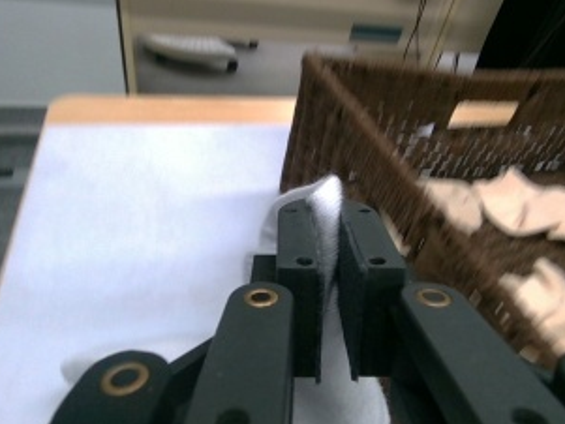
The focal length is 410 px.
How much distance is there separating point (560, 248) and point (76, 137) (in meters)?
0.45

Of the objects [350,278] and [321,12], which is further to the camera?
[321,12]

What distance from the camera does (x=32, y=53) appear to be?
4.161ft

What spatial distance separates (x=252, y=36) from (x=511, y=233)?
1305 mm

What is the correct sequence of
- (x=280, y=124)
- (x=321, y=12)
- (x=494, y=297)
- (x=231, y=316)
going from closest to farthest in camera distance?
(x=231, y=316)
(x=494, y=297)
(x=280, y=124)
(x=321, y=12)

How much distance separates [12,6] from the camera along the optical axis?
3.840 ft

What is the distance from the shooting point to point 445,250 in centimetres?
16.9

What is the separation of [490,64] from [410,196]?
5.324 ft

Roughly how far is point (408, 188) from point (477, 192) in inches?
9.33

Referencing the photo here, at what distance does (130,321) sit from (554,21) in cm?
160.0

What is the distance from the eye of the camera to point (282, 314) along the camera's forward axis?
68mm

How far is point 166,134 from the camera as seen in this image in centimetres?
40.8

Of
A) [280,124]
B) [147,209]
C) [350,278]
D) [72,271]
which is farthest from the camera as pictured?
[280,124]

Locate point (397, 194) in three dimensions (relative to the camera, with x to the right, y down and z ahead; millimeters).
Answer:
(56, -9, 198)

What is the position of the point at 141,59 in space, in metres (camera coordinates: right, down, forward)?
(-0.672, -0.731, 1.935)

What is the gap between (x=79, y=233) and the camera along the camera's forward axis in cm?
29.5

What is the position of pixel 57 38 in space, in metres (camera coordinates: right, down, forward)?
(-0.702, -0.541, 1.258)

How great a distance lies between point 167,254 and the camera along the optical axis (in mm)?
294

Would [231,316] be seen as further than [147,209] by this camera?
No

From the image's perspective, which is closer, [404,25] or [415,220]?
[415,220]

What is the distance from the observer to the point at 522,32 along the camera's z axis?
141.4 centimetres

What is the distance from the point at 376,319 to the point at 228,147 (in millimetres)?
346

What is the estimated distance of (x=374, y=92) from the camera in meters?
0.32
